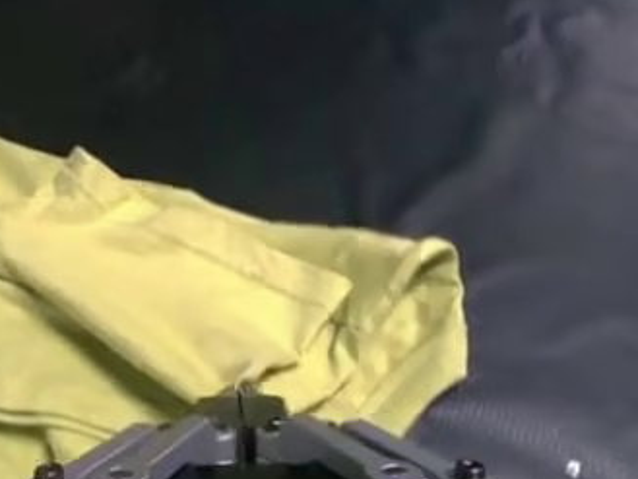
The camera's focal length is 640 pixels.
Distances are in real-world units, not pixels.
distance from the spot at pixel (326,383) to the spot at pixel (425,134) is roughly 17.4 cm
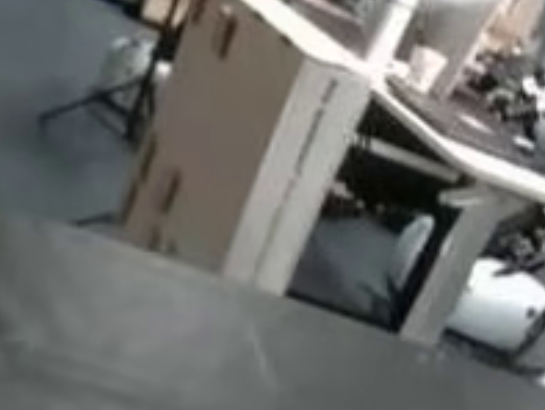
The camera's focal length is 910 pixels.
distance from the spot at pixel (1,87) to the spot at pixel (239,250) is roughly 258.4 cm
